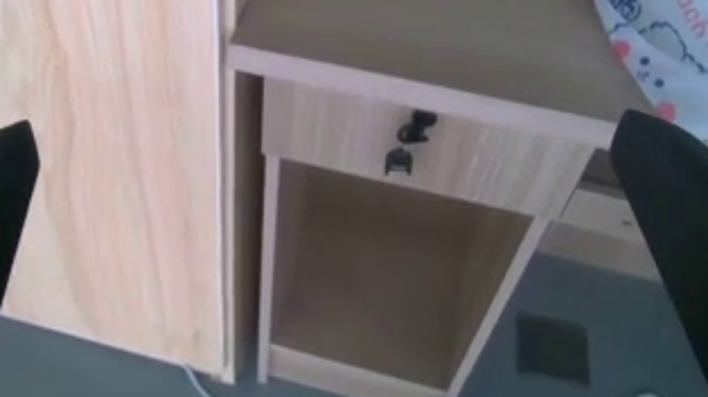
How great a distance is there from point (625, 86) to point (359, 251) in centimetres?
57.0

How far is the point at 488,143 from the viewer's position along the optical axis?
0.633m

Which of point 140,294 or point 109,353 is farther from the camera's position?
point 109,353

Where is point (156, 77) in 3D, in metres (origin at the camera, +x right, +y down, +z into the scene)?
(-0.170, -0.103, 0.627)

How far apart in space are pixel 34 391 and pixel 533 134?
0.800 metres

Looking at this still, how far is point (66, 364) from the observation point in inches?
41.88

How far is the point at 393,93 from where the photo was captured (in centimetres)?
59.3

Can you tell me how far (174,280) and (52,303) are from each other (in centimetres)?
22.1

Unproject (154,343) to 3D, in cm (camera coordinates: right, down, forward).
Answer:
(-27.0, 19.8, 99.1)

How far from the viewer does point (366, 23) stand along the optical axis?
623 mm

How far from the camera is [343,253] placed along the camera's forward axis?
3.644ft

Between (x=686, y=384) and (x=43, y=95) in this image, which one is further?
(x=686, y=384)

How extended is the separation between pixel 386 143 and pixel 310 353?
461mm

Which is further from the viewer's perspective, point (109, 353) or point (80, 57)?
point (109, 353)

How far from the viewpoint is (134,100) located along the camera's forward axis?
653mm

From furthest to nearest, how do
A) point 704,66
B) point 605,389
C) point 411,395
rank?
point 605,389
point 411,395
point 704,66

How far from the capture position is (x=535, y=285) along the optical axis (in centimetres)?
125.1

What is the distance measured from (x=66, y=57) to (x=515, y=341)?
2.698ft

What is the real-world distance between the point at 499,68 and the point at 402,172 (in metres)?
0.115

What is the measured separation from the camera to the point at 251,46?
58.9cm

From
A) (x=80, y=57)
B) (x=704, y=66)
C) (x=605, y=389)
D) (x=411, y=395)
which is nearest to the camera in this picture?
(x=704, y=66)

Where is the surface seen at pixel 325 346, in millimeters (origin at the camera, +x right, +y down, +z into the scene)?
(-41, 202, 1027)

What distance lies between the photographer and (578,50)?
2.076 feet
